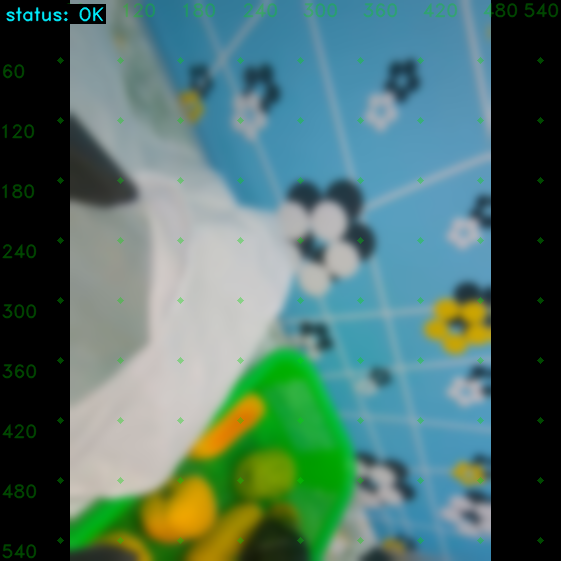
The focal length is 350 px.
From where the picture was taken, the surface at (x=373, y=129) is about 481 mm away.
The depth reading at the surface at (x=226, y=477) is 426 mm.
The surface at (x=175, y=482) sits 344 mm from the camera.
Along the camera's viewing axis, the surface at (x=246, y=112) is 561 mm out.
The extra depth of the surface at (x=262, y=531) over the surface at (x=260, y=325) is 73 mm.
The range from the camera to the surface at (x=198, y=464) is 404 mm.
